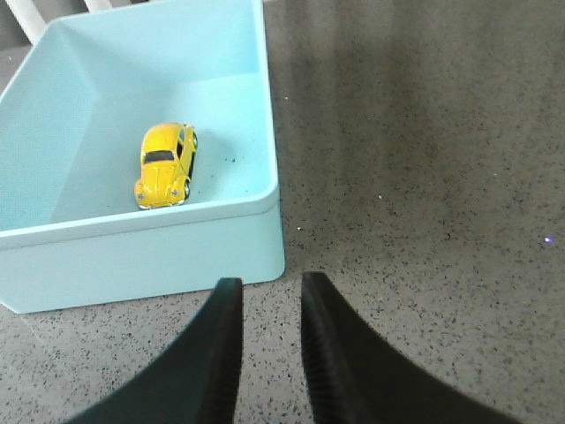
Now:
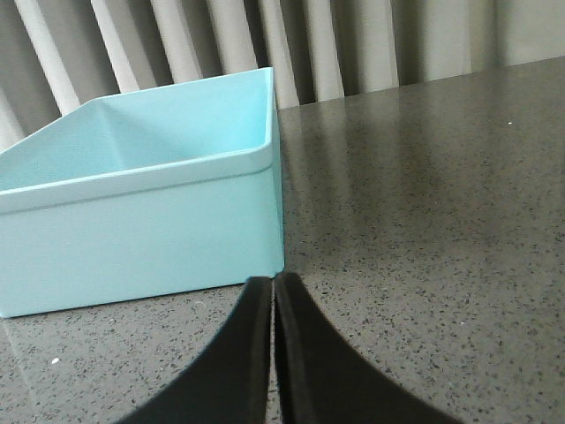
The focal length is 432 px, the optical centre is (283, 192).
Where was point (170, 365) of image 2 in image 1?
hidden
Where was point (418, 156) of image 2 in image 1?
[415, 108]
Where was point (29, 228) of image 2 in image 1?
[33, 261]
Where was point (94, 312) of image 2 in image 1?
[108, 309]
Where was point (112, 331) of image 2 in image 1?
[130, 335]
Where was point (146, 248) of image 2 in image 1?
[153, 268]
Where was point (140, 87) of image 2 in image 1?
out of view
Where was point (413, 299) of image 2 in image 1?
[405, 314]
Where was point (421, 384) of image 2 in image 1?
hidden
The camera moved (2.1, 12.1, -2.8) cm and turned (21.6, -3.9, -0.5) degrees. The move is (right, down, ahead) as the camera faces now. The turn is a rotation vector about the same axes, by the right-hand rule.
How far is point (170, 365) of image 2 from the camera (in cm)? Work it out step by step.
In image 1: hidden, so can't triangulate
Estimated depth ≈ 25.4 cm
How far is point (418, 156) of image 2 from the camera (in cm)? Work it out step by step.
In image 1: (415, 108)
Lens distortion: small
Corrected for the turn = (415, 108) rotated by (-21.6, 3.9, 0.5) degrees = (448, 274)
Shift in y = 274 - 156 = 118 px
Pixels from centre = 274 - 192 = 82 px
Depth = (focal length · move down - pixels from centre · move ahead) / shift = (432 · 12.1 - 82 · (-2.8)) / 118 = (5227.2 - (-229.6)) / 118 = 5456.8 / 118 = 46.2 cm
